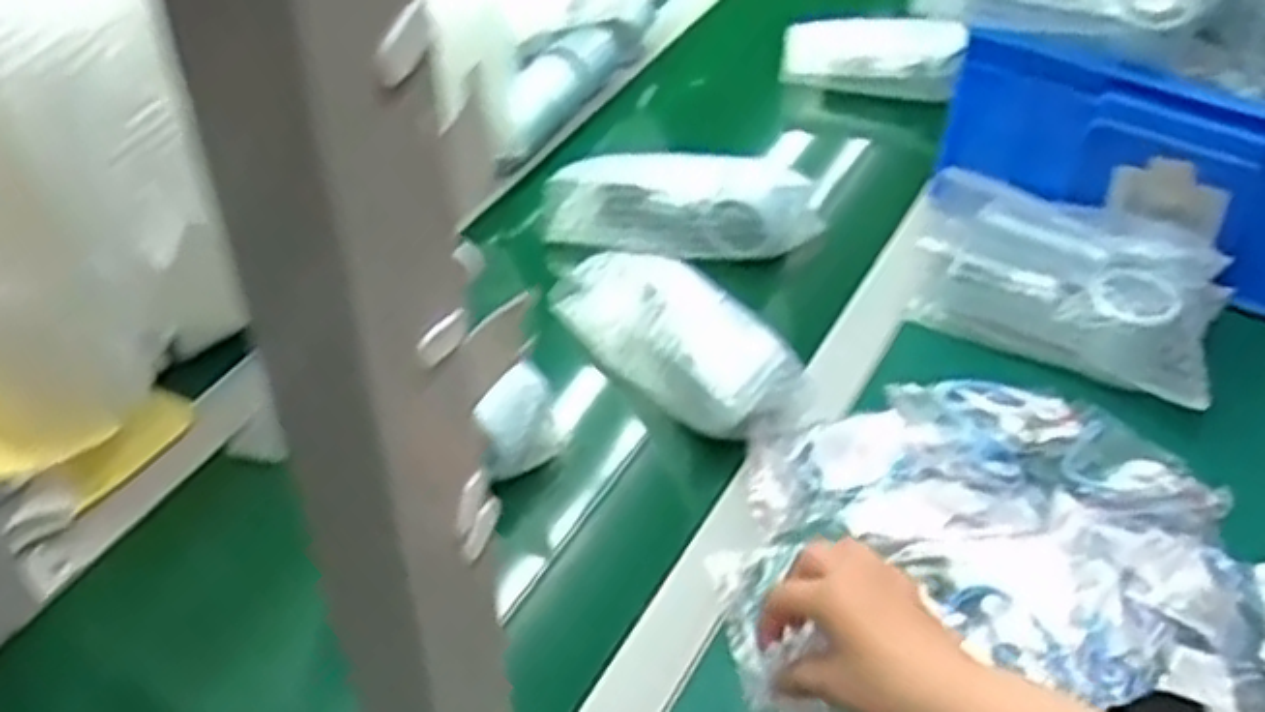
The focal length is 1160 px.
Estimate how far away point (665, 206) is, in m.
0.883
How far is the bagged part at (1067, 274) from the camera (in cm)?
84.6
